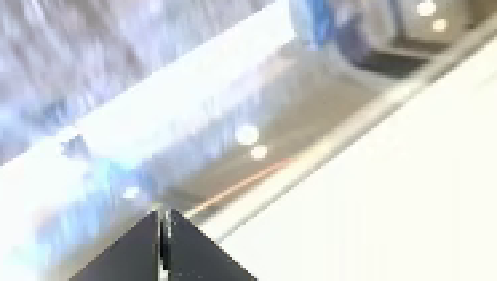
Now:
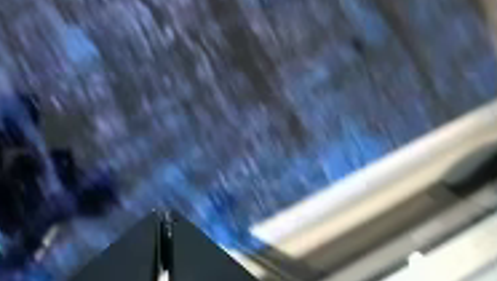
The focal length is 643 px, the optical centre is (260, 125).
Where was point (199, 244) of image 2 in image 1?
on the gripper
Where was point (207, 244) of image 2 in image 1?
on the gripper
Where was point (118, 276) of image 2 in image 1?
on the gripper
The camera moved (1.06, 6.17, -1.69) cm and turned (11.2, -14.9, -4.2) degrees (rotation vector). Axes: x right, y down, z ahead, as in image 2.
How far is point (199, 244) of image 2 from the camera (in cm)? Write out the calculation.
Match in image 1: it moves with the camera, so can't triangulate
Depth by eye ≈ 13.7 cm
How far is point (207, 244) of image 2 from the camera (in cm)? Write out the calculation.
Match in image 1: it moves with the camera, so can't triangulate
Depth by eye ≈ 13.8 cm
